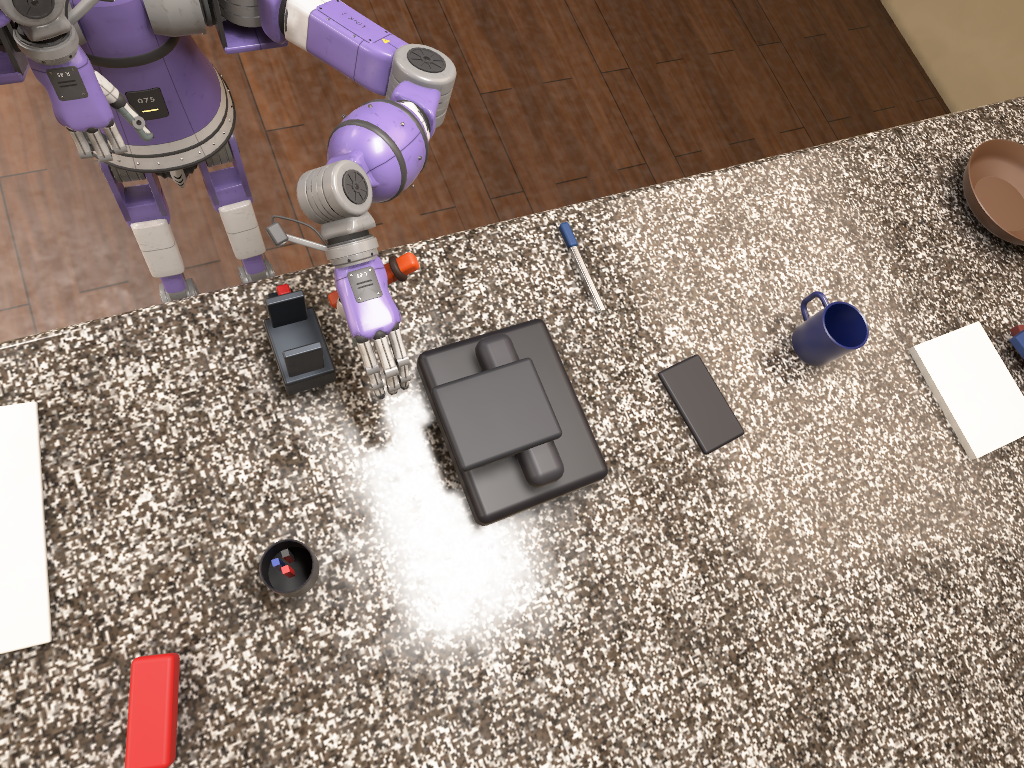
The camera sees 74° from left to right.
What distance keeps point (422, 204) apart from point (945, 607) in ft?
6.546

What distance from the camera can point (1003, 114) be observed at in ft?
5.225

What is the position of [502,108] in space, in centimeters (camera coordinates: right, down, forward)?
(-3.8, -109.7, 270.6)

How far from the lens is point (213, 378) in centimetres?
100.0

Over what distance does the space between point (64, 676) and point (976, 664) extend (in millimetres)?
1358

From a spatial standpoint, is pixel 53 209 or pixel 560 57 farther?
pixel 560 57

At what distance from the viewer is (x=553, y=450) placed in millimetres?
982

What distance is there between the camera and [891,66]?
10.851 ft

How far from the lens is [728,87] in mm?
3019

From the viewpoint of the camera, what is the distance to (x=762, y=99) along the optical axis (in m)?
3.042

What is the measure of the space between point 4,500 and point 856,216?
5.032ft

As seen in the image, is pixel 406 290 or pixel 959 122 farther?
pixel 959 122

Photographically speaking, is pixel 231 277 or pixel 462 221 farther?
pixel 462 221

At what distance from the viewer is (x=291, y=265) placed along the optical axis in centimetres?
229.8

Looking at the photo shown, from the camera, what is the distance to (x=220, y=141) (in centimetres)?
131.1

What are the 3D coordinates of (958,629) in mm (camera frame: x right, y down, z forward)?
(747, 411, 1138)

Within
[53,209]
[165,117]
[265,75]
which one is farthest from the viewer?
[265,75]

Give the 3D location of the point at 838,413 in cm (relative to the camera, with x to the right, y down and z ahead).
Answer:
(58.7, 5.3, 122.3)

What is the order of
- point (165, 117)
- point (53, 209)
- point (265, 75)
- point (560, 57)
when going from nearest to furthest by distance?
point (165, 117)
point (53, 209)
point (265, 75)
point (560, 57)

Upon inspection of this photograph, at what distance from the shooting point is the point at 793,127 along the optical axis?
302.8 centimetres

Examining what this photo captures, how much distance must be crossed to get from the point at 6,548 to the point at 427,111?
2.602 ft

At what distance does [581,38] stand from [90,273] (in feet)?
6.989

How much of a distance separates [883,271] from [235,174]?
1386 millimetres
